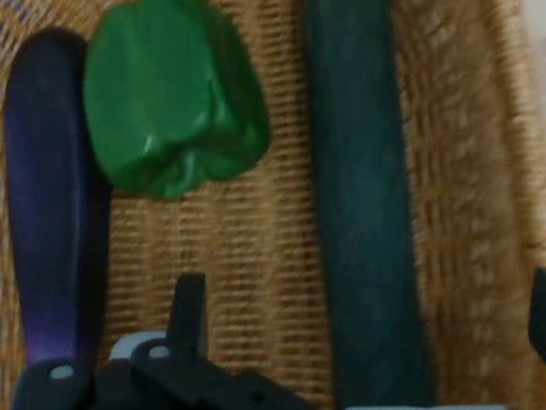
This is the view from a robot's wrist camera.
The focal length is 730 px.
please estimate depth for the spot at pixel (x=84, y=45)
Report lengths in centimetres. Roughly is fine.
34 cm.

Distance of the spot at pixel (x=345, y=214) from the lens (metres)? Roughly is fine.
0.29 m.

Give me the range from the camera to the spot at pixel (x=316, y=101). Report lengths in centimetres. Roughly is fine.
31 cm.

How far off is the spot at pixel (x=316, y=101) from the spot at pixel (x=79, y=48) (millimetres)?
115 mm.

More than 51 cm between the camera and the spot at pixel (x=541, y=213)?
No.

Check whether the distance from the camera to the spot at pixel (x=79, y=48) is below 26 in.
Yes.

